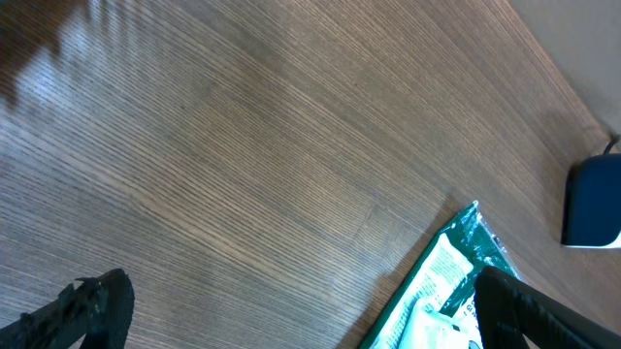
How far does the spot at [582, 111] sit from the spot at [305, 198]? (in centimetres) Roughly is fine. Somewhere around 41 centimetres.
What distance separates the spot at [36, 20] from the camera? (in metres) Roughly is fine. Looks like 0.18 metres.
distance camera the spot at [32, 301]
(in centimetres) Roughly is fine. Approximately 18 centimetres.
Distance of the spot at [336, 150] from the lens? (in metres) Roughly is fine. The depth is 0.26 metres.
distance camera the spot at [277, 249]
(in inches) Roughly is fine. Somewhere near 10 inches.
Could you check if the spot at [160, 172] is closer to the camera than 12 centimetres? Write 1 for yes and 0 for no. 0
